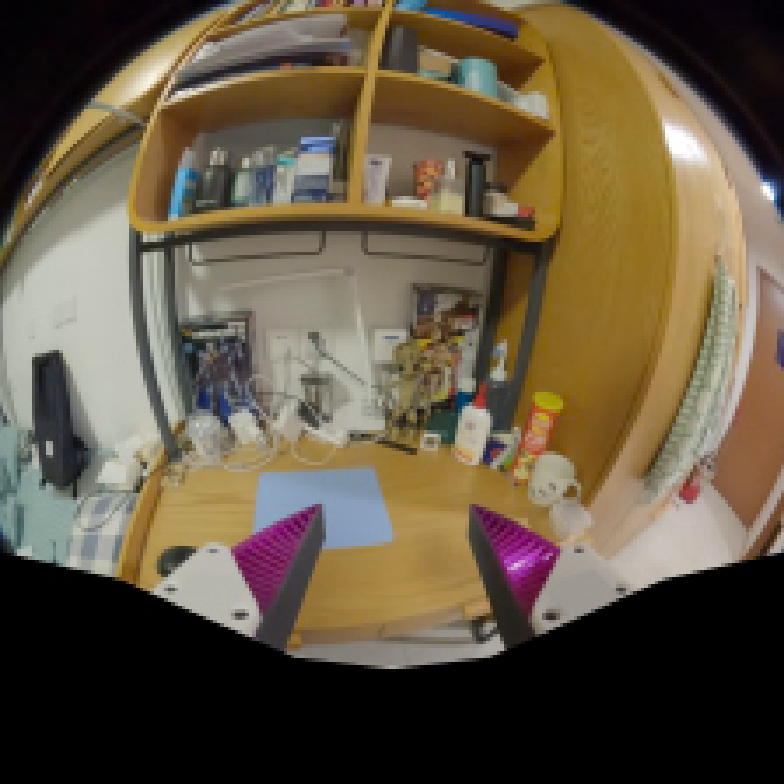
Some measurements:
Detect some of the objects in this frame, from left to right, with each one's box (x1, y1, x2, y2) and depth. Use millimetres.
- black computer mouse: [158, 546, 196, 578], 367 mm
- blue bottle: [168, 147, 200, 220], 349 mm
- blue mat: [252, 469, 392, 550], 596 mm
- white power strip: [304, 424, 350, 448], 750 mm
- white bottle: [452, 385, 494, 466], 669 mm
- blue bottle: [455, 378, 476, 413], 834 mm
- red chip canister: [514, 392, 564, 483], 569 mm
- white mug: [528, 452, 581, 508], 584 mm

